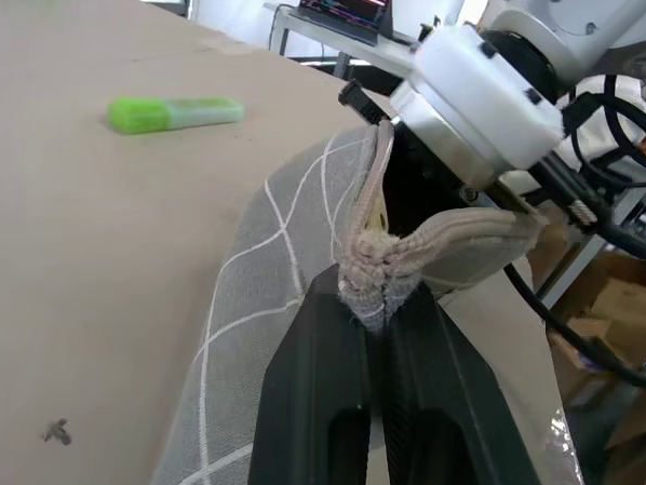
What's the distance from my viewpoint to point 135,266? Roughly 7.6in from the viewpoint.
Where along the depth axis is point 458,99, counting from the camera? Its depth is about 4.8in.
Determine whether point 9,305 is positioned farther from the camera than point 338,358. Yes
Relative to the camera, is point 42,323 farther off than point 495,400? Yes
